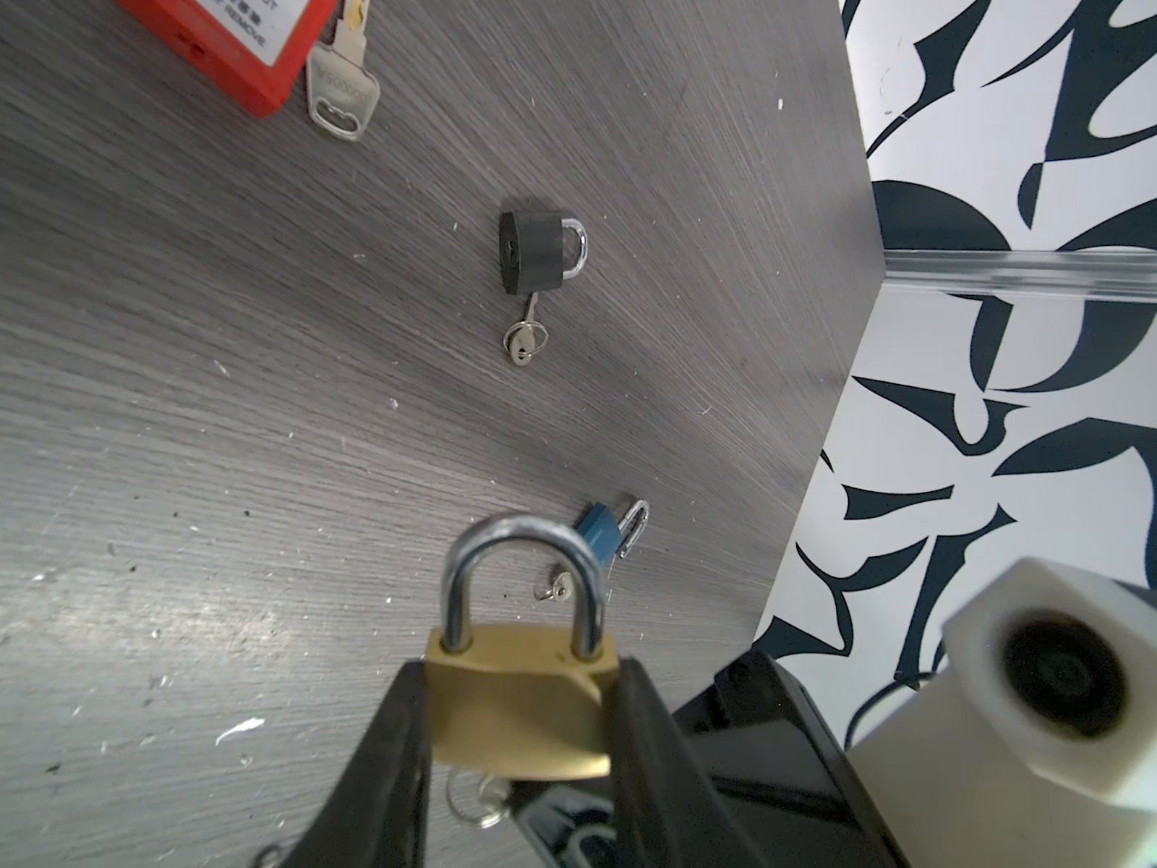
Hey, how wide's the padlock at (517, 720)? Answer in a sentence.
I'd estimate 1.3 in.

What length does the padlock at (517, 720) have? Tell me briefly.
close to 1.9 in

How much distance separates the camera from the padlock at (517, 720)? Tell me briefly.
Approximately 3.4 in.

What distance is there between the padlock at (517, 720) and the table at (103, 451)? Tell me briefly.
Straight line: 5.3 in.

